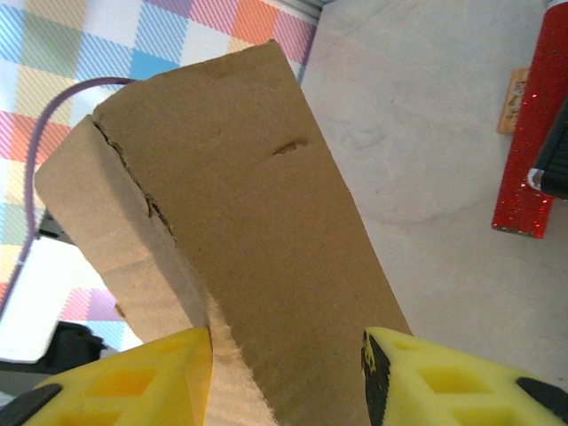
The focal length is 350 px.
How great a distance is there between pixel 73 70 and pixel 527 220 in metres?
0.74

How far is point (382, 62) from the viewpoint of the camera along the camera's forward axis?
52.2 cm

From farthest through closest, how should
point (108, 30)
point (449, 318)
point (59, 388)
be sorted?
point (108, 30) → point (449, 318) → point (59, 388)

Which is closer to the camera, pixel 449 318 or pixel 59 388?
pixel 59 388

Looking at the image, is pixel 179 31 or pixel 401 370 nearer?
pixel 401 370

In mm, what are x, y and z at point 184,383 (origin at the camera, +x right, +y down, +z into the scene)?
(-20, 36, 74)

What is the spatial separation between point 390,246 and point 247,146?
38.6 centimetres

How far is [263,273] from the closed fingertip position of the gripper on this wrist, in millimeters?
20

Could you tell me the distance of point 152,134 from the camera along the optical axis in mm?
85

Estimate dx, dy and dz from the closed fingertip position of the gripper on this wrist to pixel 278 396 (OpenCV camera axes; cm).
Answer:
(-0.2, 1.6, 0.4)

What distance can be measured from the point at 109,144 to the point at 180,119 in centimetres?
1.8

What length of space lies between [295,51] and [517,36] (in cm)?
52.5

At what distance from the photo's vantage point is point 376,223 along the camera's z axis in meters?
0.48

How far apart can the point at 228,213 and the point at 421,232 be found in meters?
0.36

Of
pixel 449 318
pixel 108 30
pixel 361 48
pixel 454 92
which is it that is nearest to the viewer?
pixel 449 318

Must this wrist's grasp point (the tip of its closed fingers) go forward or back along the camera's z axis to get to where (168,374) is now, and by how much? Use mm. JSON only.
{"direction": "back", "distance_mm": 25}

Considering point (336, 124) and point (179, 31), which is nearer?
point (336, 124)

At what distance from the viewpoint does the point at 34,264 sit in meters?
0.37

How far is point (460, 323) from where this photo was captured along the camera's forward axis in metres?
0.35

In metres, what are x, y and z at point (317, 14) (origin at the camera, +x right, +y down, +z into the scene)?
(0.082, -0.437, 0.758)

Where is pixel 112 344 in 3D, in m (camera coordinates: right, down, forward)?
(-0.384, 0.299, 0.792)

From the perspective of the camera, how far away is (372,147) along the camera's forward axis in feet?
1.68

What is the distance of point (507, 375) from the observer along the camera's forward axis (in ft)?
0.21

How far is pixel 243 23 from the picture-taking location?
72.6 centimetres

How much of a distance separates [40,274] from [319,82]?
1.849ft

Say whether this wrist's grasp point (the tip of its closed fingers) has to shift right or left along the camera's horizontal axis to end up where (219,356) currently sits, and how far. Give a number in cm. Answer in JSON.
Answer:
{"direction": "left", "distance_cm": 1.8}

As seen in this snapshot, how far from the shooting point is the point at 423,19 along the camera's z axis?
46.0cm
